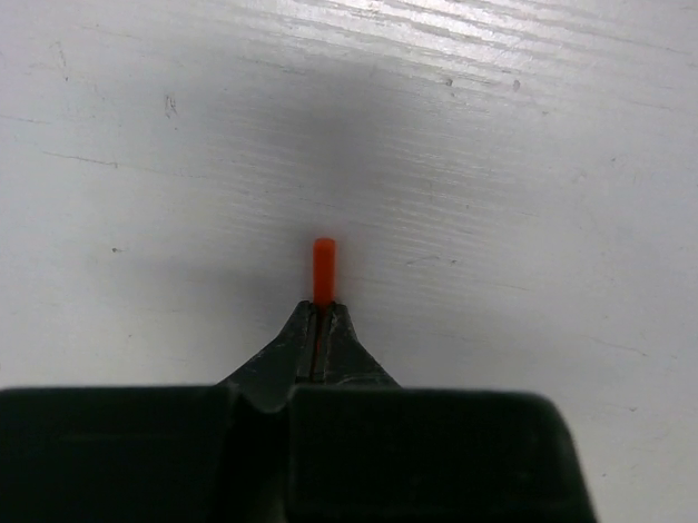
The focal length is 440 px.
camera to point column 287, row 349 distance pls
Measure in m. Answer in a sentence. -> In this image, the depth of point column 287, row 349 is roughly 0.099 m.
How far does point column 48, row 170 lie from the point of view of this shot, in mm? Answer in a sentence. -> The distance between the lens and point column 48, row 170 is 130 mm.
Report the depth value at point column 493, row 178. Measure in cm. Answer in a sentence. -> The distance between the lens and point column 493, row 178 is 13.0 cm.
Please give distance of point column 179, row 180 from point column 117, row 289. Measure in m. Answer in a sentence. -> The distance from point column 179, row 180 to point column 117, row 289 is 0.047 m.
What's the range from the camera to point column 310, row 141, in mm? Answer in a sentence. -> Looking through the camera, point column 310, row 141 is about 127 mm away.
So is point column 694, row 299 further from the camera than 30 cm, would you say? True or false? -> False.
